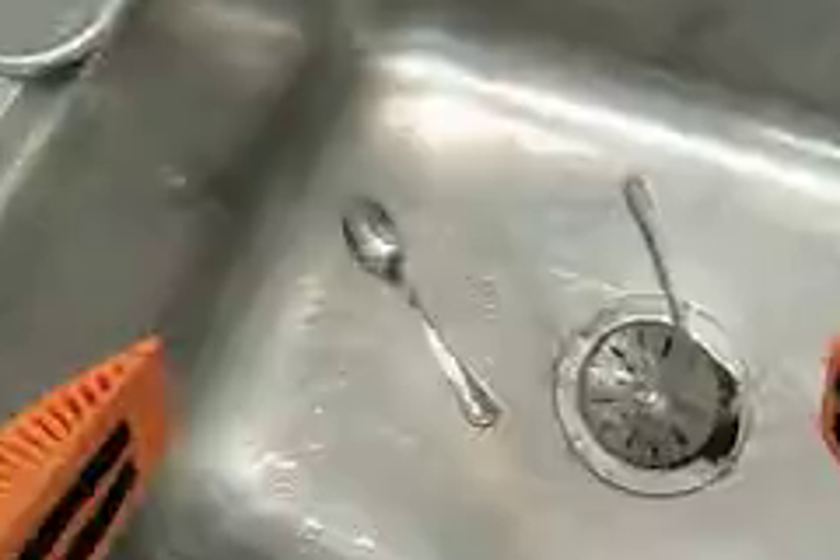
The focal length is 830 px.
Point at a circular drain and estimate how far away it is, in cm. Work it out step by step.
Position in the image: (649, 397)
Endpoints: (618, 305), (680, 490)
Apparent span = √((680 − 618)² + (490 − 305)²) = 195 px
Real span ≈ 10.8 cm
Depth = focal length × real span ÷ apparent span = 830 × 10.8 ÷ 195 = 46.0 cm
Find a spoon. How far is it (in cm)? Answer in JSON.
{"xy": [369, 229], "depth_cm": 50.2}
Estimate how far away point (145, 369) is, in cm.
17.3
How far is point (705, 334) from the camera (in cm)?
49.0
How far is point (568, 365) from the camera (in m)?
0.488
